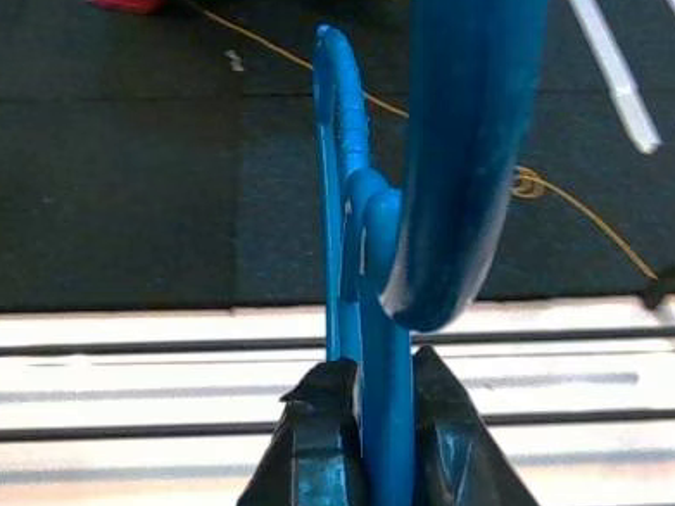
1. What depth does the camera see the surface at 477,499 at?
6.9 cm
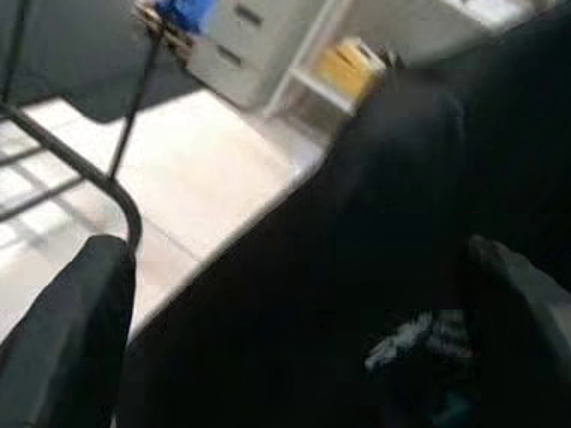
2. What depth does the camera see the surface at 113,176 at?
113.9 cm
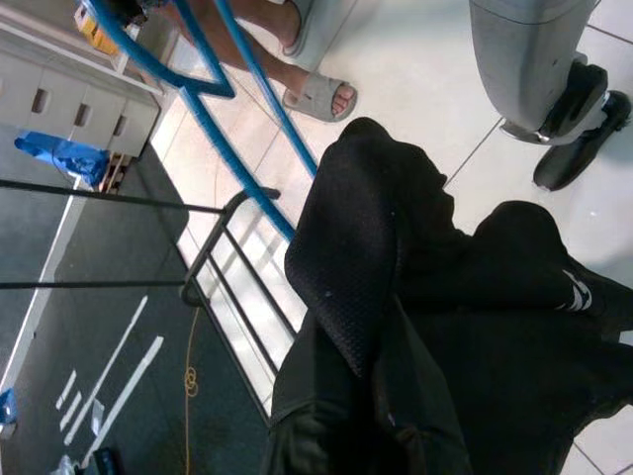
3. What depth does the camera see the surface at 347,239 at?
8.1 cm
